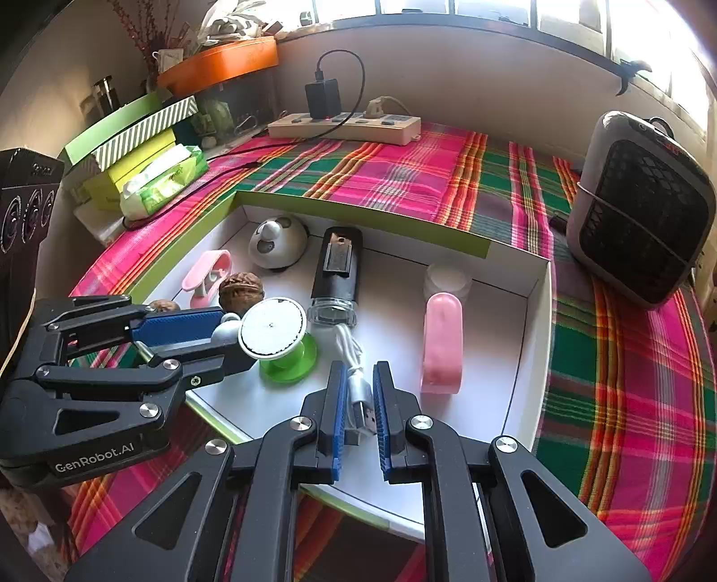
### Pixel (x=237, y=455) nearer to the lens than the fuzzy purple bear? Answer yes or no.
No fuzzy purple bear visible

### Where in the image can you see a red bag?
Not visible

### Out of pixel (x=542, y=198) and pixel (x=569, y=288), which one is the farther away?
Pixel (x=542, y=198)

